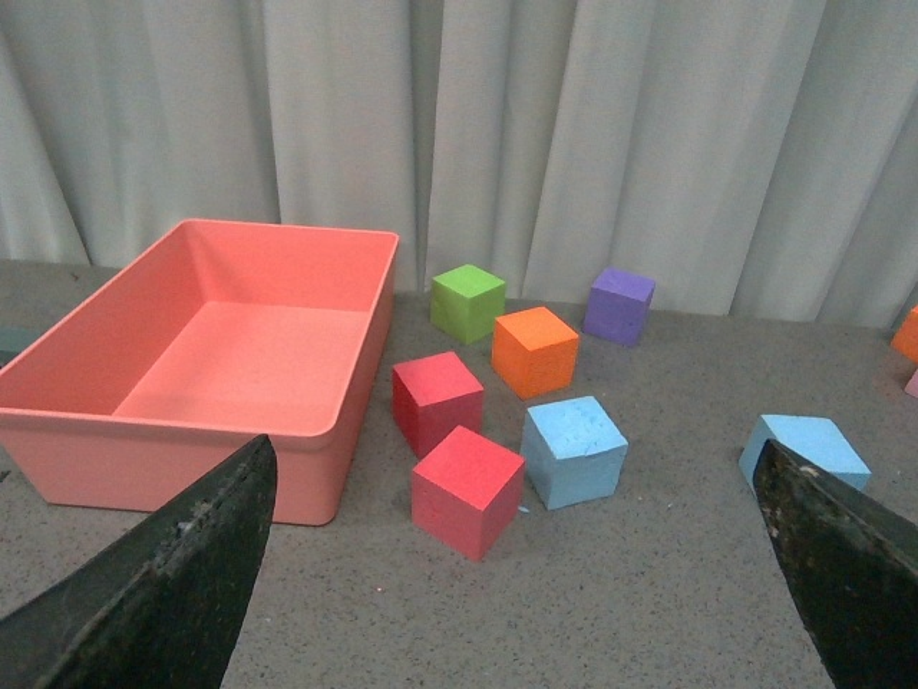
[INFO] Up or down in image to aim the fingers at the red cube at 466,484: down
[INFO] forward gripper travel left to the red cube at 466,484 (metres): 0.217
